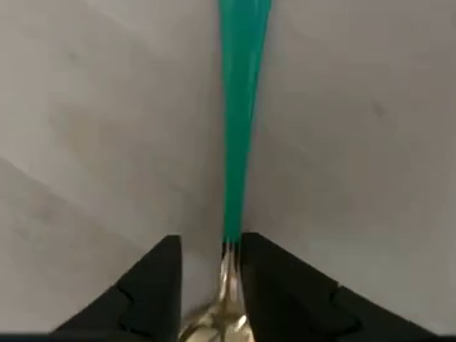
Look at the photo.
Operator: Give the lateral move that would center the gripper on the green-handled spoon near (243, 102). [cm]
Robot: Right by 0.8 centimetres.
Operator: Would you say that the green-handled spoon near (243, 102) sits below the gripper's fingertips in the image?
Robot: No.
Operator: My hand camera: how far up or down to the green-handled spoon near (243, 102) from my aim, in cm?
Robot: Up by 3.8 centimetres.
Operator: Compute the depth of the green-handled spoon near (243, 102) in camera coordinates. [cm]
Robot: 10.2 centimetres.
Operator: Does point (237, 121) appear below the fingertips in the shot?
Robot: No.
